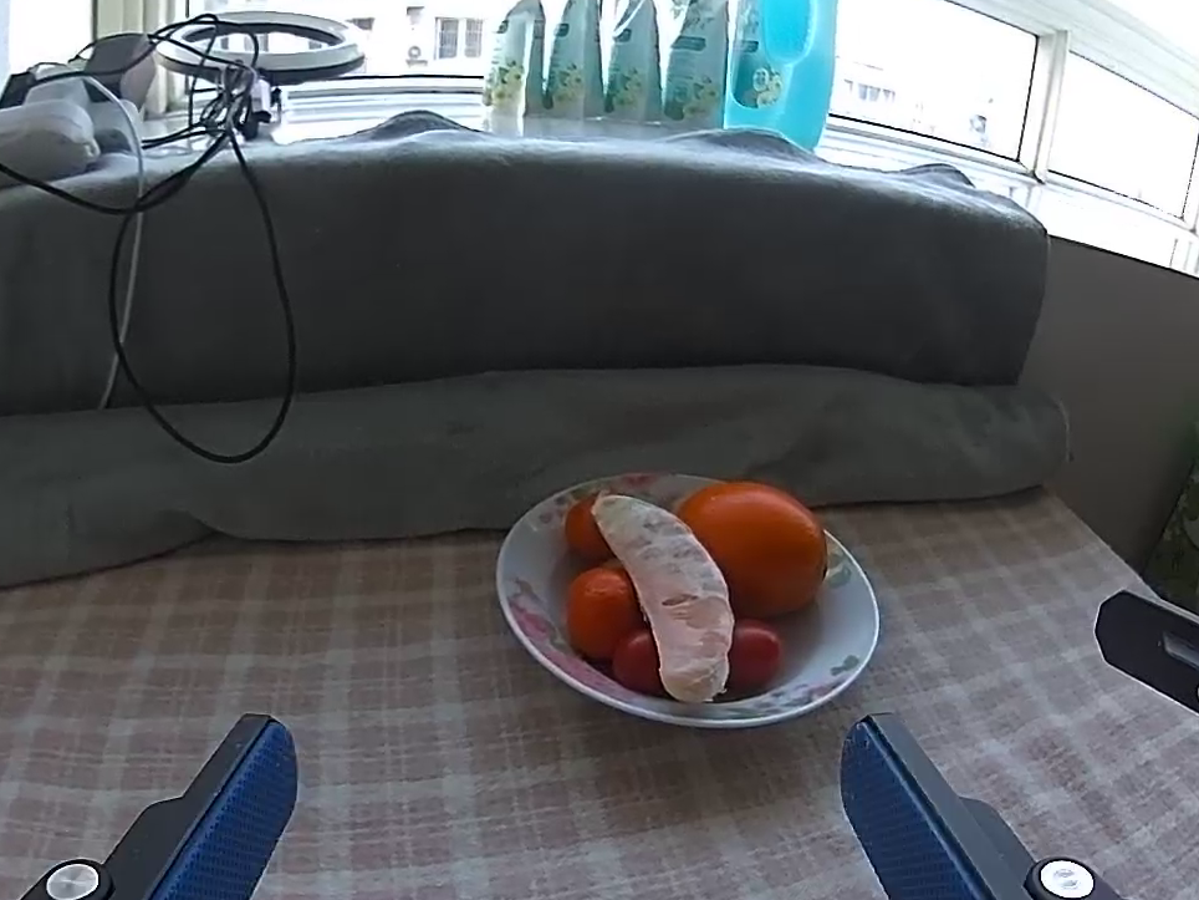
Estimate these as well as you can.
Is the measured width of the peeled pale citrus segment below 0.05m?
yes
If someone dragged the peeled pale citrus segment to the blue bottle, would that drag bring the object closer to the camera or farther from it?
farther
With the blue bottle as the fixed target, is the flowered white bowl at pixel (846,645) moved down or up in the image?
up
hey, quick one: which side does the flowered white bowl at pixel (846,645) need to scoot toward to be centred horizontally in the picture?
left
